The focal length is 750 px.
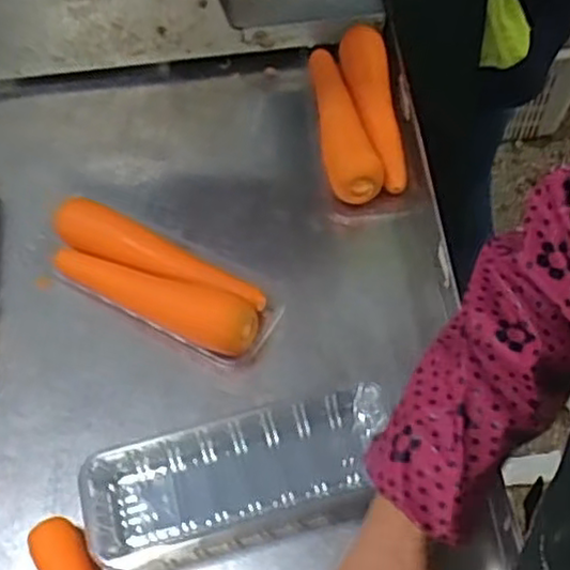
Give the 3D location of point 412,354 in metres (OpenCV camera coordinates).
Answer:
(0.112, 0.063, 0.648)

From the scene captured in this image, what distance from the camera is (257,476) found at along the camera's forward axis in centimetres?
57.5

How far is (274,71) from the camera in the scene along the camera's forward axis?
0.859 metres

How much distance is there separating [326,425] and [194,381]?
12.8cm

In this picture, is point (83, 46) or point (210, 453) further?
point (83, 46)

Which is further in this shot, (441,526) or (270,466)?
(270,466)

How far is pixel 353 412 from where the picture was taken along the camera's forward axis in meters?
0.583

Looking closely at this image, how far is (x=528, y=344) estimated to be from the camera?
1.383 ft

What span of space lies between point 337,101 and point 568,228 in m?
0.387

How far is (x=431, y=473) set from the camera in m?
0.422

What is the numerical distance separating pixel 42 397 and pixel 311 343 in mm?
234

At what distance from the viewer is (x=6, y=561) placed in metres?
0.561

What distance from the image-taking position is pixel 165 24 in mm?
809

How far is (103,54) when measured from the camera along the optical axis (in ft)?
2.737

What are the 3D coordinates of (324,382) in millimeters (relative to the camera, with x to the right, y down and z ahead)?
(34, 85, 631)

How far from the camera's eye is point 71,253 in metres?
0.695

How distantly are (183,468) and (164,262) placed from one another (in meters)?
0.194

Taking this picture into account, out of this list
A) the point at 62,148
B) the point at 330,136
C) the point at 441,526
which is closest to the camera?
the point at 441,526

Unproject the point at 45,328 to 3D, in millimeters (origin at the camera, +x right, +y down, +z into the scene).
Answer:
(-213, 42, 678)

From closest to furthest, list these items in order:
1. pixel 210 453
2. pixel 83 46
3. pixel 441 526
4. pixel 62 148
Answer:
pixel 441 526 → pixel 210 453 → pixel 83 46 → pixel 62 148

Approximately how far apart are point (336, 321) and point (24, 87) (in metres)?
0.443

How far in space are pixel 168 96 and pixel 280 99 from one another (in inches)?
4.86
